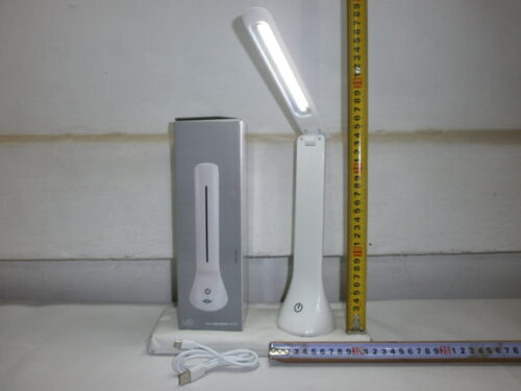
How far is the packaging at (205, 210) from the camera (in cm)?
52.4
